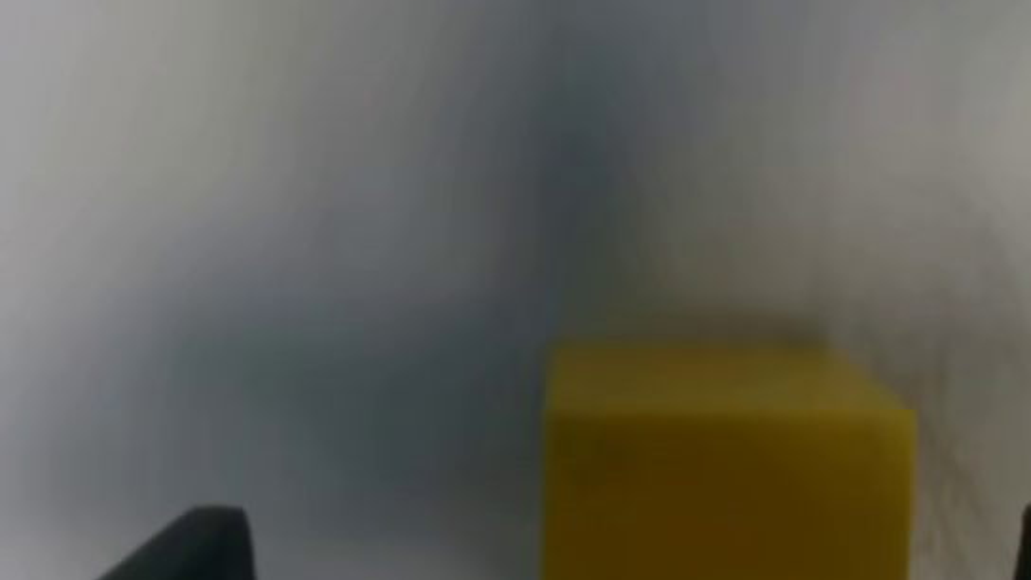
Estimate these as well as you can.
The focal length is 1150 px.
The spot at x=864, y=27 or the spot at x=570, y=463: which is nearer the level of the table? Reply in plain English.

It's the spot at x=864, y=27.

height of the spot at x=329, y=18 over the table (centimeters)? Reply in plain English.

Its height is 0.0cm.

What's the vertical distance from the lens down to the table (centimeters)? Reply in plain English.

It's 16.0cm up.

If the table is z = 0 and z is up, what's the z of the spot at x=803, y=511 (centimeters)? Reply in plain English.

It's 4.2cm up.

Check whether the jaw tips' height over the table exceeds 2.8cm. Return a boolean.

True

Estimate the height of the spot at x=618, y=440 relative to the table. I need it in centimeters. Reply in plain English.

It's 4.2cm up.

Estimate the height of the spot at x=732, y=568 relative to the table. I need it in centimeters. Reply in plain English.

Its height is 4.2cm.

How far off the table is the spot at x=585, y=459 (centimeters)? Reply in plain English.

It's 4.1cm up.

